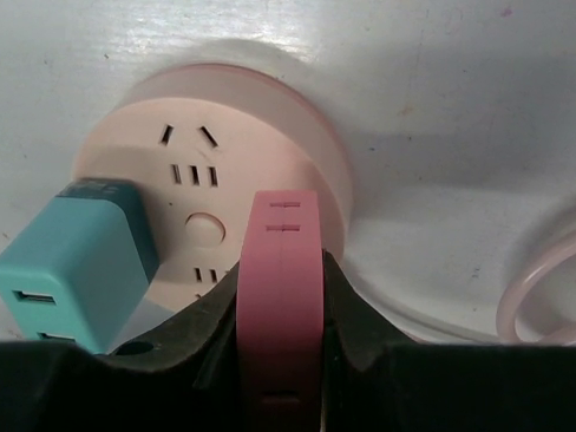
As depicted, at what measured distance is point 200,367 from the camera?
0.247 ft

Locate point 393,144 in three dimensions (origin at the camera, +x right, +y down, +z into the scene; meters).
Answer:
(0.038, -0.025, 0.163)

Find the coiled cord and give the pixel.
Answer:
(522,292)

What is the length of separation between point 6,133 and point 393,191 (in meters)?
0.16

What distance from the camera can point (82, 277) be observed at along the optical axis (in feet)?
0.43

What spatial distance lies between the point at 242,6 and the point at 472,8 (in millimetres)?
70

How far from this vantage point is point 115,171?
0.16 metres

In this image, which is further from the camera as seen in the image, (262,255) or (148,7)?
(148,7)

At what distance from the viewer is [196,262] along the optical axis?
175mm

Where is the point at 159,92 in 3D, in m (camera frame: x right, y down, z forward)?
(-0.039, -0.038, 0.142)

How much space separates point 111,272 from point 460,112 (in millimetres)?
123

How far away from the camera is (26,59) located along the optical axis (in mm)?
171

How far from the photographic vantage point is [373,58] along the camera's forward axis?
0.15m

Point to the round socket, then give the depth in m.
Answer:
[239,155], 0.144 m

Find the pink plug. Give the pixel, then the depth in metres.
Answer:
[286,226], 0.115 metres

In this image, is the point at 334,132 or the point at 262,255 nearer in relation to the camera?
the point at 262,255

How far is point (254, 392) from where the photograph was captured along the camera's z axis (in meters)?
0.10

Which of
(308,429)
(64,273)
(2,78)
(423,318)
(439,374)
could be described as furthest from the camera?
(423,318)

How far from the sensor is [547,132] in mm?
149

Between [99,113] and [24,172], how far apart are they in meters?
0.05
